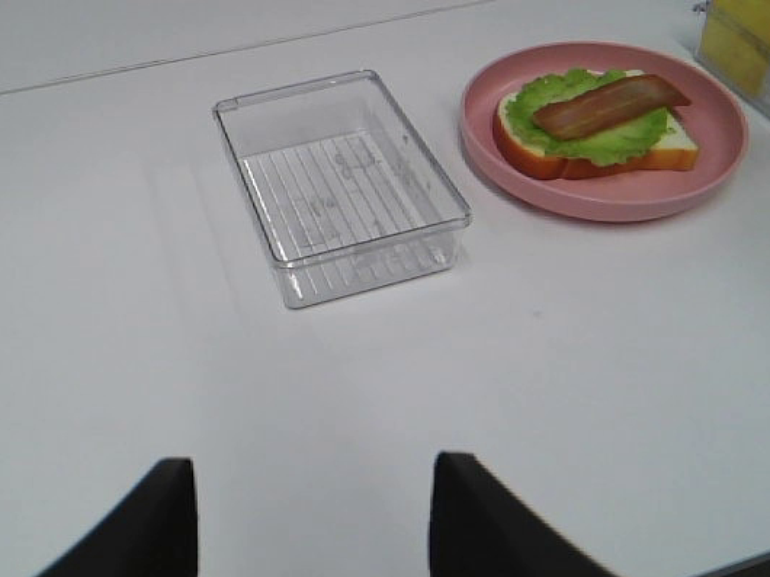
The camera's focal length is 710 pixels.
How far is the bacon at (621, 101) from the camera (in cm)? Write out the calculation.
True size ≈ 11.2 cm
Edge pixels: (539, 127), (673, 85)
Size in the image = sqrt((673 - 539)^2 + (127 - 85)^2) = 140 px
Depth = focal length * true size / size in the image = 710 * 11.2 / 140 = 56.8 cm
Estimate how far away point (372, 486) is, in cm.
39.0
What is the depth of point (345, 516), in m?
0.379
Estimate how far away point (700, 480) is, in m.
0.385
